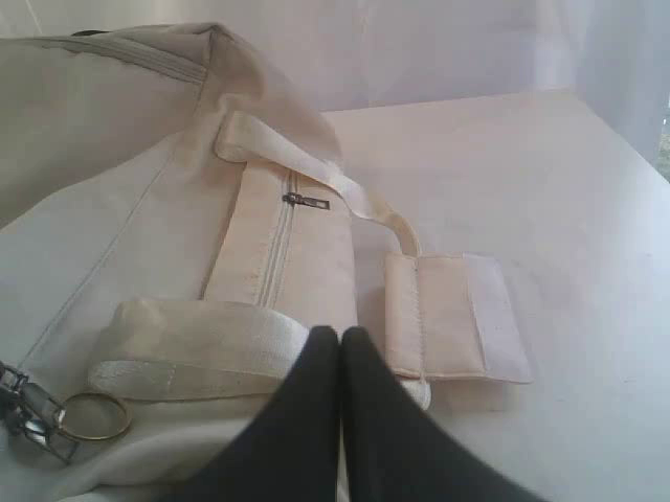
[request] What depth does the camera see the spot at pixel (527, 127) at in mm? Leave out the unit.
[reply] 607
[request] What's the range from the camera to the spot at pixel (402, 477) in mm? Leave out the unit.
[reply] 63
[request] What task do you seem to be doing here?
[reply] Handling a fabric bag
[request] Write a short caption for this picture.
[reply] A beige fabric bag with a zip lies on a pale table in front of a dark gripper.
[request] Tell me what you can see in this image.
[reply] I can see a beige fabric item with a zip, straps and a metal ring spread over a light-coloured surface, with my dark gripper at the bottom of the view.
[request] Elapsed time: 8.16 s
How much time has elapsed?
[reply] 8.16 s
